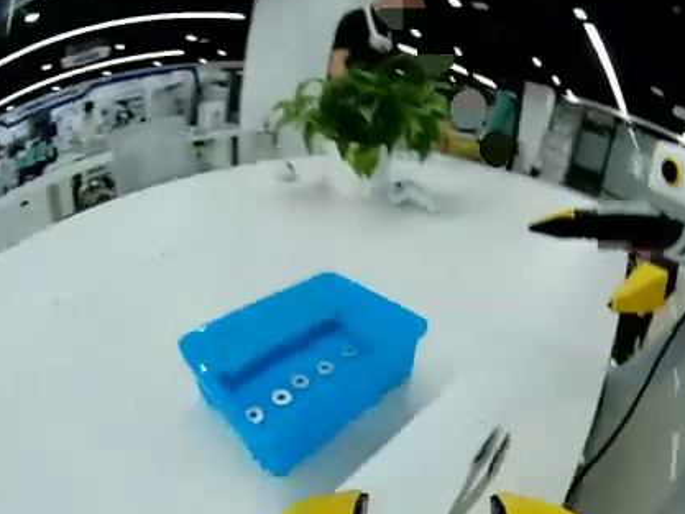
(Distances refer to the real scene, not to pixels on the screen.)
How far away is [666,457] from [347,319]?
306mm

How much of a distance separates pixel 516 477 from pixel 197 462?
229mm

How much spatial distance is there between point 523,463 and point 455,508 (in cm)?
6.8

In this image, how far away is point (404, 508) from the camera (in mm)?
171

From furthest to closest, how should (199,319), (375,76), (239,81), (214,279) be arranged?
(239,81)
(375,76)
(214,279)
(199,319)

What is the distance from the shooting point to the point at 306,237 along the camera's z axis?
0.561 metres

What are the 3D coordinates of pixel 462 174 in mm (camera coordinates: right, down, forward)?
(441, -329, 1260)

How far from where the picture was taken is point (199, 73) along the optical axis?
3.998 meters

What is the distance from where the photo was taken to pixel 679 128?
9.703ft

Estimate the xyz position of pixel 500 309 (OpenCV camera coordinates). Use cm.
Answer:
(19.1, 6.1, 38.9)

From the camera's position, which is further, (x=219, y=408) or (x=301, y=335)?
(x=301, y=335)

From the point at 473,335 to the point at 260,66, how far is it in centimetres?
328.3

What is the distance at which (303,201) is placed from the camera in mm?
754

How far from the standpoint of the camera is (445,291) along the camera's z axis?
0.421 m

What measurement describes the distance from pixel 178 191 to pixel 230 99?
424.3 cm

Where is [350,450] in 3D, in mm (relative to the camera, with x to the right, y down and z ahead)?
(0, 132, 214)

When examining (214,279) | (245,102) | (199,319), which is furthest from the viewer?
(245,102)

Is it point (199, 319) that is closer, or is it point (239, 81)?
point (199, 319)

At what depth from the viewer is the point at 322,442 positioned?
0.707ft

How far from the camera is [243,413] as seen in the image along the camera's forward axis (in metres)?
0.184

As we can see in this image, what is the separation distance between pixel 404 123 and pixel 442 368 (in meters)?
0.521

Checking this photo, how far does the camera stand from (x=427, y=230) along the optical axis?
0.623 m

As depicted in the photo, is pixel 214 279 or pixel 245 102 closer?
pixel 214 279
